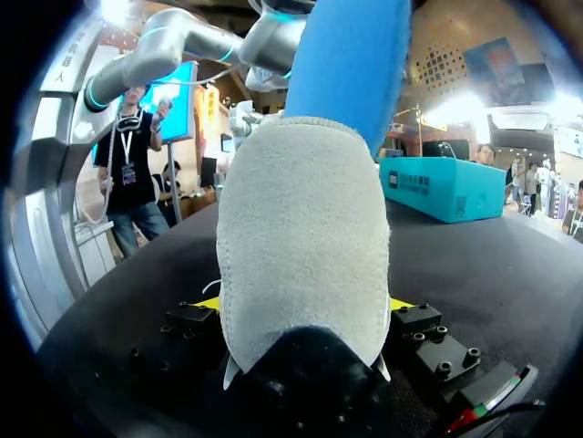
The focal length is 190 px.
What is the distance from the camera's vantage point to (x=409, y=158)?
448 millimetres

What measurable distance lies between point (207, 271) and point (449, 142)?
649.9 cm

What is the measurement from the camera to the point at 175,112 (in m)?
0.990

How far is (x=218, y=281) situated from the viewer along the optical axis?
7.58 inches

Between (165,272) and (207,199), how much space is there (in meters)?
1.743

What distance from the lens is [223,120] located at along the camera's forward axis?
4.564 m

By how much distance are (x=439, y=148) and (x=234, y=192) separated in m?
6.457

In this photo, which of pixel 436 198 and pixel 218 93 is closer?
pixel 436 198

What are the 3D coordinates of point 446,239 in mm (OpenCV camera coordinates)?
(242, 25, 260)

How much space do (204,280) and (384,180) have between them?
61.2cm

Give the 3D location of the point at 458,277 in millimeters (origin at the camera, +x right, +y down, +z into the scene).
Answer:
(176, 61, 160)

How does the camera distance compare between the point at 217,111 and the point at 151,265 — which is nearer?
the point at 151,265

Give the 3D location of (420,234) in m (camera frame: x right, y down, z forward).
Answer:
(0.205, 0.017, 0.295)

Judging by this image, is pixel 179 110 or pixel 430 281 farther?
pixel 179 110

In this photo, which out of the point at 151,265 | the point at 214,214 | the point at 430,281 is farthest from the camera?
the point at 214,214

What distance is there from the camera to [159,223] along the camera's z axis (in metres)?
0.913

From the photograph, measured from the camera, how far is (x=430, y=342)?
0.055 m

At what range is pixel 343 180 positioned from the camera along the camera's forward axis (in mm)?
59

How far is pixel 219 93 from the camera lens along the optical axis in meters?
4.183

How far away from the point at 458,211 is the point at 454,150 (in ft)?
19.773

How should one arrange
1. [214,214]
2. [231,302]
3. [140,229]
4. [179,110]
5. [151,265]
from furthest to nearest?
1. [179,110]
2. [140,229]
3. [214,214]
4. [151,265]
5. [231,302]

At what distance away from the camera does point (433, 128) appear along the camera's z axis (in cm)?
445.2

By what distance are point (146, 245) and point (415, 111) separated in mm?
6923
